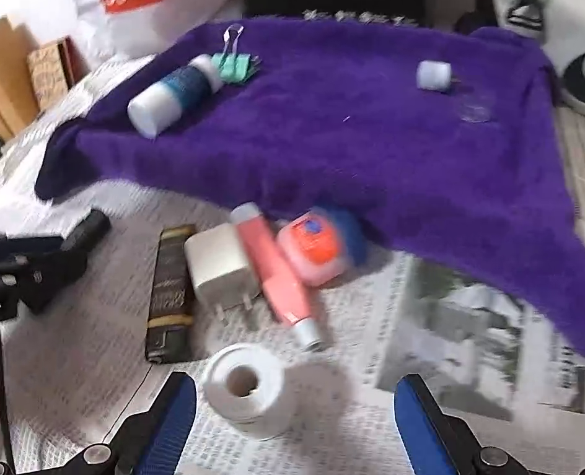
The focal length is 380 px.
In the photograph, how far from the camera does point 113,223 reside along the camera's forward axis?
9.08 inches

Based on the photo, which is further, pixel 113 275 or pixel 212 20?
pixel 212 20

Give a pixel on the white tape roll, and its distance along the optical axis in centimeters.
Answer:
[248, 387], 12.7 centimeters

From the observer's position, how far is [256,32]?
0.340 m

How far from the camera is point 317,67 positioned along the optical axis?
312 mm

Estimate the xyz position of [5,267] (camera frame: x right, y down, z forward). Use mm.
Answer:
(-143, 10, 150)

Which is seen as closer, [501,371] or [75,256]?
[501,371]

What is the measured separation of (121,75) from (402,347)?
17.59 inches

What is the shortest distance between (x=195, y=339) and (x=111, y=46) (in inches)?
17.32

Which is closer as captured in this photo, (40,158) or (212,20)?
(40,158)

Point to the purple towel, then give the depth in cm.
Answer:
(350, 140), 23.6 cm

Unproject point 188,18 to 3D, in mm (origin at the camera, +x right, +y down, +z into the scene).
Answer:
(-120, -261, 385)

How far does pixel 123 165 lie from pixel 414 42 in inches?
9.86

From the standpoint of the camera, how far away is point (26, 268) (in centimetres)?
16.1

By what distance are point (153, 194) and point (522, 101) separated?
27.0 cm

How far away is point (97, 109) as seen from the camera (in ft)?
0.892

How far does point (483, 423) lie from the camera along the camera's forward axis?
122 mm

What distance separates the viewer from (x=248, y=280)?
0.538 ft

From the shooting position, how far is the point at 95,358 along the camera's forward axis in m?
0.166
